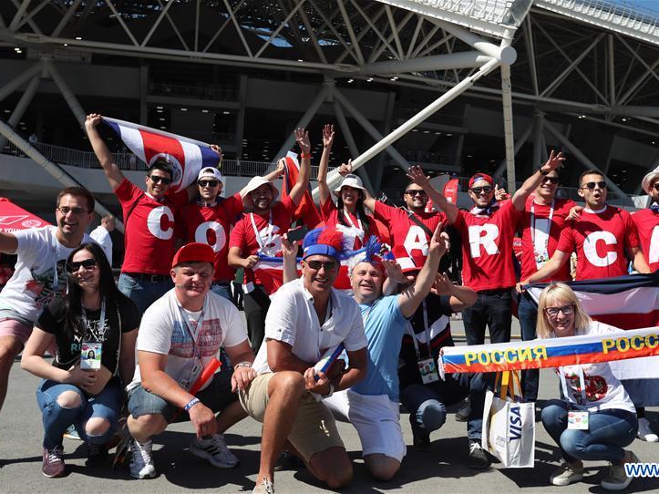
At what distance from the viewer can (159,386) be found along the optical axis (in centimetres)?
416

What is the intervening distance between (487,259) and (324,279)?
98.1 inches

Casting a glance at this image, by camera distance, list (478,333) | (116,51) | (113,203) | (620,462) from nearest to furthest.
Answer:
(620,462) < (478,333) < (116,51) < (113,203)

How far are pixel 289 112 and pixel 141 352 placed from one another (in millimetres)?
36550

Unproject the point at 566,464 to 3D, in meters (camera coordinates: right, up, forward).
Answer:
(1.58, -1.45, 4.36)

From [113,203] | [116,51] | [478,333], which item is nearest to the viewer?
[478,333]

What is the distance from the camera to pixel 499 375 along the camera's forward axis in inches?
180

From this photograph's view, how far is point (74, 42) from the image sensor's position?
3006cm

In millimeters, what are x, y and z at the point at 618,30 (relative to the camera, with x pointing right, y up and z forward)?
(12940, 9698, 29160)

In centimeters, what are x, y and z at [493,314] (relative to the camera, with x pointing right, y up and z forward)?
(152, -63, 609)

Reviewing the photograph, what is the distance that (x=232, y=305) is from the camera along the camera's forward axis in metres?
4.78

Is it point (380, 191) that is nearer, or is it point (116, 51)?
point (116, 51)

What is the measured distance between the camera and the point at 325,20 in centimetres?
3046

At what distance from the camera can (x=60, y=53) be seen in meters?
34.3

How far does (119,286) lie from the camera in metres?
6.29

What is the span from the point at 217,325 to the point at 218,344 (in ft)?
0.45

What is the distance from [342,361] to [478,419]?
123 centimetres

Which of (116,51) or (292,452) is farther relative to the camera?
(116,51)

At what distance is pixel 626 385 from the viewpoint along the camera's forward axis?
16.7ft

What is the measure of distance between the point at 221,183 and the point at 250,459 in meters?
2.87

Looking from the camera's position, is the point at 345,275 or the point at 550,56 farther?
the point at 550,56

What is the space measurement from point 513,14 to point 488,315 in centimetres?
1895

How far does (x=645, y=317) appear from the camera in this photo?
550 centimetres
